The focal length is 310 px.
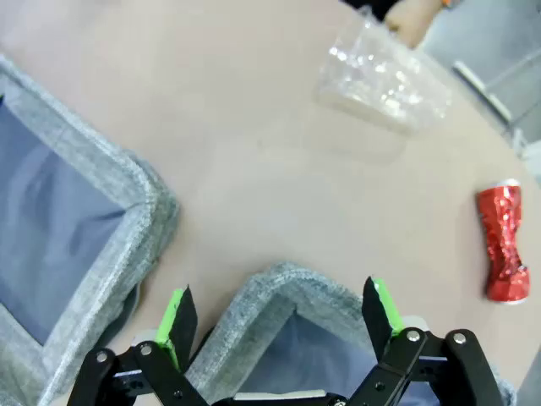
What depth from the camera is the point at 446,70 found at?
1351 millimetres

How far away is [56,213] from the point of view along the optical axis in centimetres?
22.3

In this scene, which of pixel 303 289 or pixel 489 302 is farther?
pixel 489 302

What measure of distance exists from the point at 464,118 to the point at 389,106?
108 mm

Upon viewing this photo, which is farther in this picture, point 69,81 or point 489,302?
point 489,302

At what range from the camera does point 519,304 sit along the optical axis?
0.920 feet

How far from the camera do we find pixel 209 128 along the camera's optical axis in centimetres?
25.8

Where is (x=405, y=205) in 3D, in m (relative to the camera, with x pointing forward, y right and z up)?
(0.273, 0.129, 0.003)

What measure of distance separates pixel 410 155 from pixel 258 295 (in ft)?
0.68

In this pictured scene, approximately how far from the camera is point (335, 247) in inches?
10.17

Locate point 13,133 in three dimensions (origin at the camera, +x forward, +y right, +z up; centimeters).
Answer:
(22.3, -25.0, 7.5)

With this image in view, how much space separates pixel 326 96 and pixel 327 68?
1.30 inches

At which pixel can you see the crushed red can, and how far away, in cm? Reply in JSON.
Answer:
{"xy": [505, 244], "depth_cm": 24.6}

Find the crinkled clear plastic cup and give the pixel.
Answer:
(385, 75)

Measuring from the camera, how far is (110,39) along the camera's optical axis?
25.8 cm

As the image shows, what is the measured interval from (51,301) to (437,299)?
356 millimetres

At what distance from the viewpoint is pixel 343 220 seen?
0.862 ft

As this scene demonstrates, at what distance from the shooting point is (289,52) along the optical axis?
0.28 metres

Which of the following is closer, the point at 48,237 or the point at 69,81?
the point at 48,237
